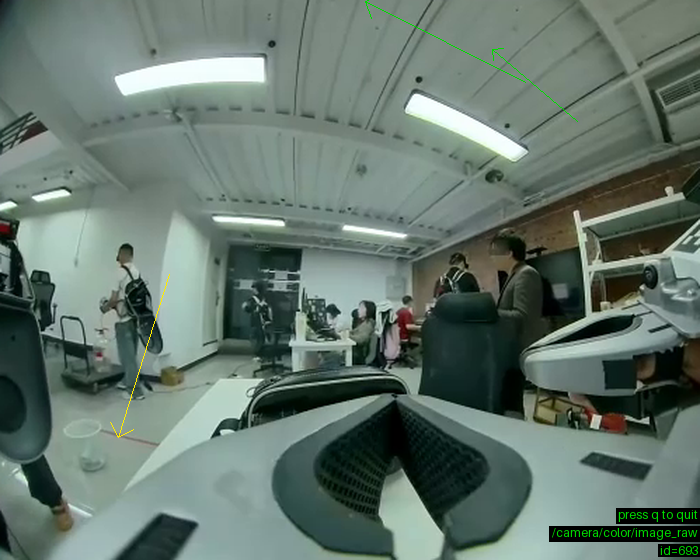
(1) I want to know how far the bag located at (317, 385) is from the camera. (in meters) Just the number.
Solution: 0.26
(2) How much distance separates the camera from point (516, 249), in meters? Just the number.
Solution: 1.06
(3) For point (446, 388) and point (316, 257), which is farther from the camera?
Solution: point (316, 257)
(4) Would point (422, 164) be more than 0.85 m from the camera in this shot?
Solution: yes
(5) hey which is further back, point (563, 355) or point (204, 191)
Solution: point (204, 191)
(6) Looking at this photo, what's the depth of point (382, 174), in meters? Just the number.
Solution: 2.65
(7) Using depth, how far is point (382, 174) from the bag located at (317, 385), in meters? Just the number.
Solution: 2.88
